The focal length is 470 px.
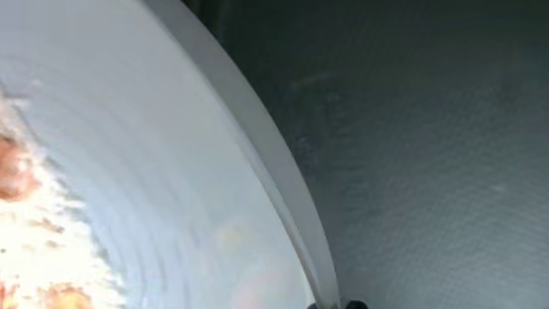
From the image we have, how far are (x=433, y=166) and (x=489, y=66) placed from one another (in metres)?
0.07

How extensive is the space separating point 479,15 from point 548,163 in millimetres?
103

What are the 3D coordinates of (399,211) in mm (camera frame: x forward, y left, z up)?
(271, -75, -34)

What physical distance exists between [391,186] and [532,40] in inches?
4.60

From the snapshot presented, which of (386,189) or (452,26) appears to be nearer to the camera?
(452,26)

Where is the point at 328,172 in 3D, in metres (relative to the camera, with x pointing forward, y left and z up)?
(0.264, -0.031, -0.010)

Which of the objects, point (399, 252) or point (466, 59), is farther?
point (399, 252)

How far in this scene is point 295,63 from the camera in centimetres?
24.8

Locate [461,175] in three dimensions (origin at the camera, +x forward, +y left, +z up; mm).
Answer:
(267, -112, -12)

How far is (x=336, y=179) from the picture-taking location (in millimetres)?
265

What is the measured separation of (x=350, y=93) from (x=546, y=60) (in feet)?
0.39

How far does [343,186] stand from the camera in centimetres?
26.6

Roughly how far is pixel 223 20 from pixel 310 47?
0.152 feet

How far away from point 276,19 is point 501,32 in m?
0.12

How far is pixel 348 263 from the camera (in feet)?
0.91

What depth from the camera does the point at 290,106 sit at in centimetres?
25.4

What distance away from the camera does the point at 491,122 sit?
259 mm

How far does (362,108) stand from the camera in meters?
0.26

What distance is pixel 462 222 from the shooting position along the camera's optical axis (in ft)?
0.90

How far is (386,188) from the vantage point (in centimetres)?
26.7

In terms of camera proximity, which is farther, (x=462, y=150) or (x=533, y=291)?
(x=533, y=291)
